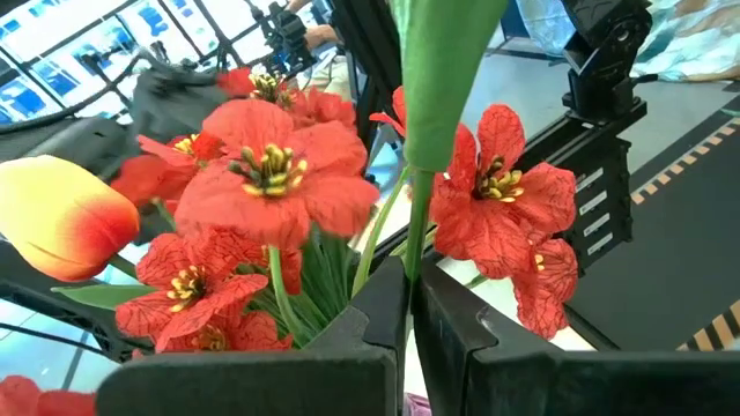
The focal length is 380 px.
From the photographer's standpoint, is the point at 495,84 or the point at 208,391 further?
the point at 495,84

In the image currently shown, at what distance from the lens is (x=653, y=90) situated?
1810mm

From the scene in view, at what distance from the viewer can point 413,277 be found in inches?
3.69

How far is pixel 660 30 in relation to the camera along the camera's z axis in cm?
180.3

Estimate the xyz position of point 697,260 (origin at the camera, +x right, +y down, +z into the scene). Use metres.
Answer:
(0.958, 0.145, 1.094)

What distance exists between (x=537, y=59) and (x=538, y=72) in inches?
8.52

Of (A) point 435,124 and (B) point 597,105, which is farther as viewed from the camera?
(B) point 597,105

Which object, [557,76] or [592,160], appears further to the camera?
[557,76]

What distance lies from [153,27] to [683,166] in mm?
3665

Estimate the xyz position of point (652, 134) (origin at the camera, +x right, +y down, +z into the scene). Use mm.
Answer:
(1202, -331, 1596)

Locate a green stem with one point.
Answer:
[417, 231]

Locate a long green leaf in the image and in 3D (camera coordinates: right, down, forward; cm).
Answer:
(445, 81), at (1.4, -2.5, 7.2)

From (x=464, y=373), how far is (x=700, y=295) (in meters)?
1.31

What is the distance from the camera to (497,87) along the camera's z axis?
2621 millimetres

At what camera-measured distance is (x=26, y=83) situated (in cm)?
309.0

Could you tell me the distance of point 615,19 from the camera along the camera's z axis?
1.284 feet

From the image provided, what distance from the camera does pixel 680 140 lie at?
1.50 m

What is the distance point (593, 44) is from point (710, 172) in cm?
130.3

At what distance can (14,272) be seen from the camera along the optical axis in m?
0.35
